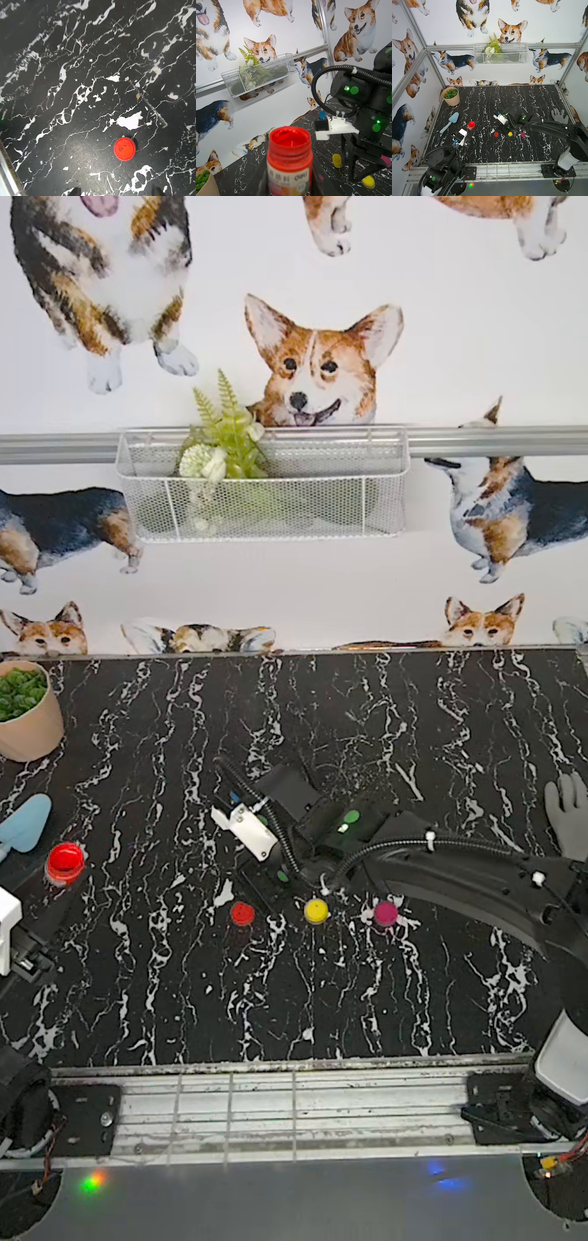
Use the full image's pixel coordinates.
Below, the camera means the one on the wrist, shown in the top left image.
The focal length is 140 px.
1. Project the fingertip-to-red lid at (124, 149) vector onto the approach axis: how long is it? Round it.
10 cm.
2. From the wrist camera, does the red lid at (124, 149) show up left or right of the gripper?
Right.
